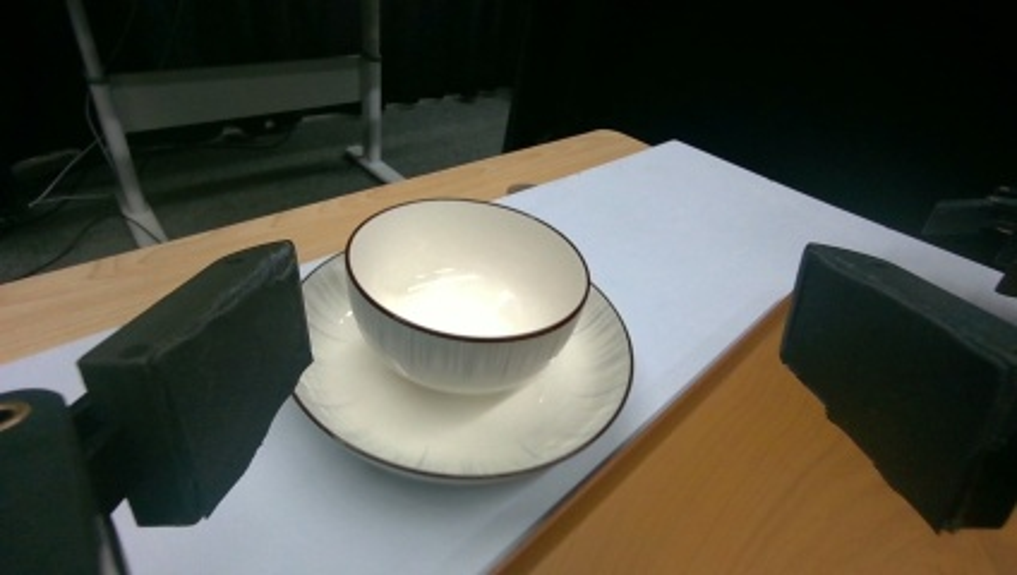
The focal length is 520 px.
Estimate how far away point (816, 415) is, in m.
0.298
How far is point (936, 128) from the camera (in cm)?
77.8
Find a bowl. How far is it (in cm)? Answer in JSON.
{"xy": [468, 276], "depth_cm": 31.8}
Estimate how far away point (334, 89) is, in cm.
163.7
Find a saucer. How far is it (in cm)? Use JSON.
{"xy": [432, 434], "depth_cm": 24.4}
